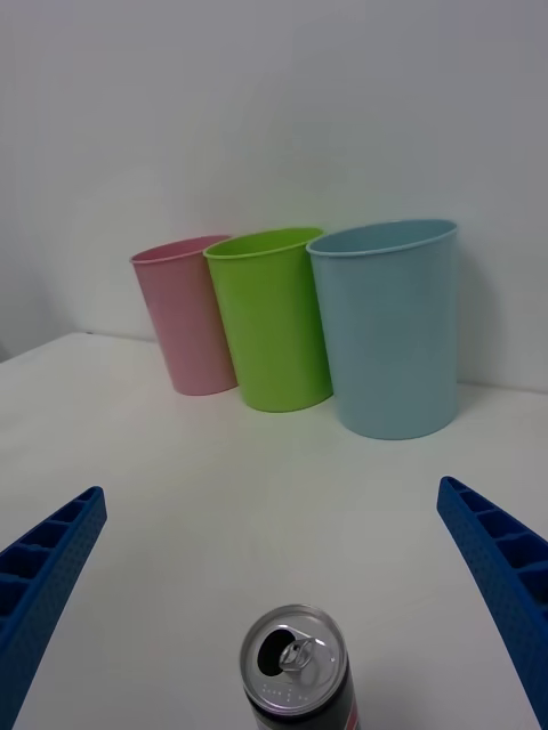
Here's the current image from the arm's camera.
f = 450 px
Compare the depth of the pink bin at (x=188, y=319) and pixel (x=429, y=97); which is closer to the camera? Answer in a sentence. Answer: Between the pink bin at (x=188, y=319) and pixel (x=429, y=97), the one more in the foreground is pixel (x=429, y=97).
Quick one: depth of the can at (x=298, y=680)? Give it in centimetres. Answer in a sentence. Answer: From the lens, the can at (x=298, y=680) is about 20.3 cm away.
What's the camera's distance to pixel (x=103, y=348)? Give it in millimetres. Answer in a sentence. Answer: In this image, the depth of pixel (x=103, y=348) is roughly 1022 mm.
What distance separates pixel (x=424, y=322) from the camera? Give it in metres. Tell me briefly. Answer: The distance between the lens and pixel (x=424, y=322) is 0.458 m.
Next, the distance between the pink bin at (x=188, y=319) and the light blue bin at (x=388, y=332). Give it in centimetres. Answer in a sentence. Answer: As the crow flies, the pink bin at (x=188, y=319) to the light blue bin at (x=388, y=332) is 31.2 cm.
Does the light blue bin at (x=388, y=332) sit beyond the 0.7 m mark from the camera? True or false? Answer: False
